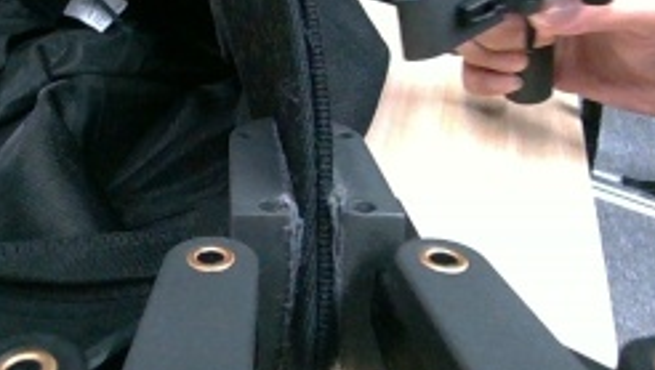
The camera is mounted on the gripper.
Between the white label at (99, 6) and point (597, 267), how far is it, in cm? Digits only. 25.5
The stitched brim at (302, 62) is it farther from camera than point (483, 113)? no
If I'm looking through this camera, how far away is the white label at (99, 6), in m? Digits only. 0.252
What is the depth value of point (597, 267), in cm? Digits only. 28.0
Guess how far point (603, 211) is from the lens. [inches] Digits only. 50.6
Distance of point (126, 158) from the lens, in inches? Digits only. 9.3
